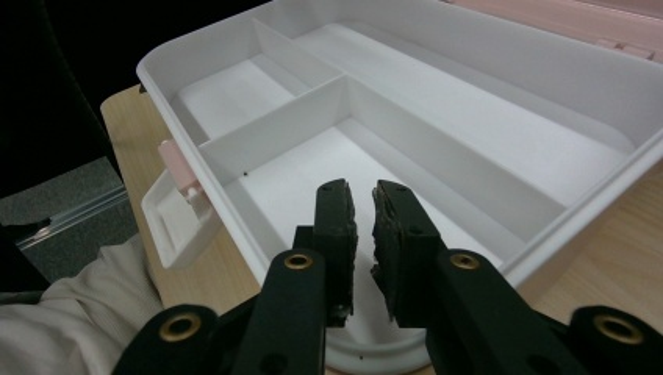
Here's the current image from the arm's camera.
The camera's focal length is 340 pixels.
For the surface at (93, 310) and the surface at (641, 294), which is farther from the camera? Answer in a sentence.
Depth comparison of the surface at (93, 310) and the surface at (641, 294): the farther is the surface at (93, 310).
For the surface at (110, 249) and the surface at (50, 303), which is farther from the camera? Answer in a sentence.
Depth comparison of the surface at (110, 249) and the surface at (50, 303): the farther is the surface at (110, 249).
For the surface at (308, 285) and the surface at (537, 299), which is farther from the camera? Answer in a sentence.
Depth comparison of the surface at (308, 285) and the surface at (537, 299): the farther is the surface at (537, 299).
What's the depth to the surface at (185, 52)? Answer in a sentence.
The camera is separated from the surface at (185, 52) by 20.5 centimetres.
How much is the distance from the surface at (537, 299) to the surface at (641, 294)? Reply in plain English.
Straight-line distance, the surface at (537, 299) to the surface at (641, 294): 5.7 centimetres.
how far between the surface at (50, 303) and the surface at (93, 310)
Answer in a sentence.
Between the surface at (50, 303) and the surface at (93, 310), the distance is 4.2 centimetres.
